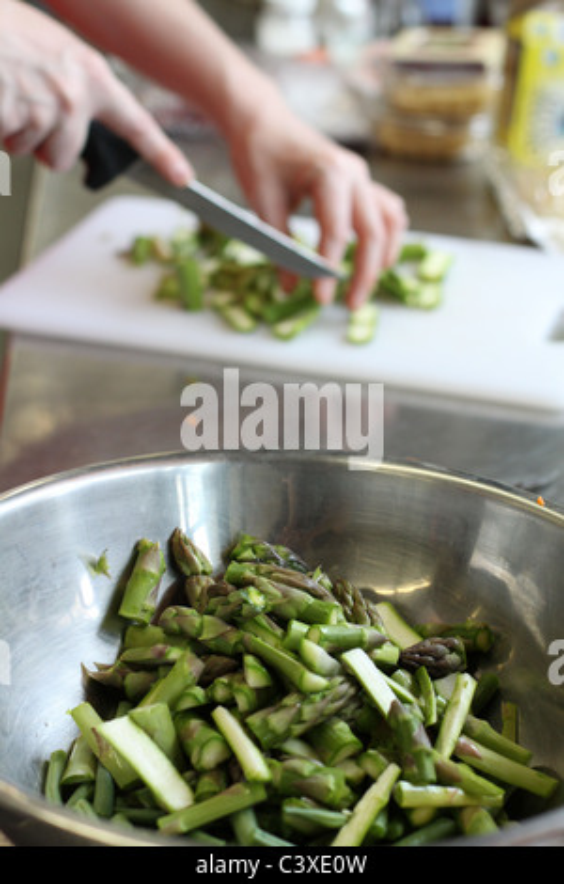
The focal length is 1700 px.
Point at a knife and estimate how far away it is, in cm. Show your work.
Location: (198, 202)
Endpoints: (85, 145), (339, 277)
Size in pixels = sqrt((339 - 85)^2 + (277 - 145)^2) = 286 px
True size: about 19.4 cm
Distance = focal length * true size / size in pixels = 1700 * 19.4 / 286 = 115.3 cm
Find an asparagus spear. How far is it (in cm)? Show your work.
Location: (301, 711)
Endpoints: (254, 732), (356, 691)
Size in pixels = sqrt((356 - 254)^2 + (732 - 691)^2) = 110 px
True size: about 4.8 cm
Distance = focal length * true size / size in pixels = 1700 * 4.8 / 110 = 74.2 cm
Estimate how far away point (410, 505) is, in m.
0.83
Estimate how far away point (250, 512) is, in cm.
83.9
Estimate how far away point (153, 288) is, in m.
1.23
